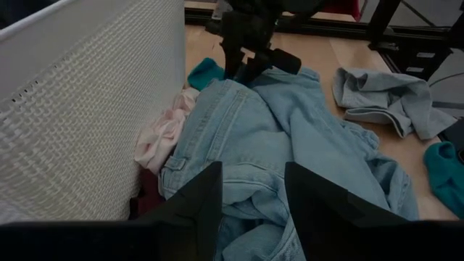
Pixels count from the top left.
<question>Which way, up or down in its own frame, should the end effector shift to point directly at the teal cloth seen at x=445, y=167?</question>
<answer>down</answer>
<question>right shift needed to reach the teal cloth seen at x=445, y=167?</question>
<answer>Yep</answer>
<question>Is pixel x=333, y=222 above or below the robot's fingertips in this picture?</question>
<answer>Below</answer>
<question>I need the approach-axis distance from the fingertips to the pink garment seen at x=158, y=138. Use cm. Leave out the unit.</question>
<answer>15.0</answer>
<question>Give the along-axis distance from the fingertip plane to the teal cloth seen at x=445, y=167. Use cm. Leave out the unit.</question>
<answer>18.6</answer>
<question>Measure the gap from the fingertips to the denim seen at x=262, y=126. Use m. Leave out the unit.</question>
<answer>0.186</answer>
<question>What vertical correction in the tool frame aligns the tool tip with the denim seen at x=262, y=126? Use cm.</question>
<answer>3.7 down</answer>
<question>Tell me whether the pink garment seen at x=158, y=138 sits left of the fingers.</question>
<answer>Yep</answer>
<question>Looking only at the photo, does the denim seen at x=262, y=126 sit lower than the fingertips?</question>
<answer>Nope</answer>
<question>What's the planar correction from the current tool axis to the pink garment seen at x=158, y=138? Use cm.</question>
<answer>9.6 to the left and 4.1 down</answer>
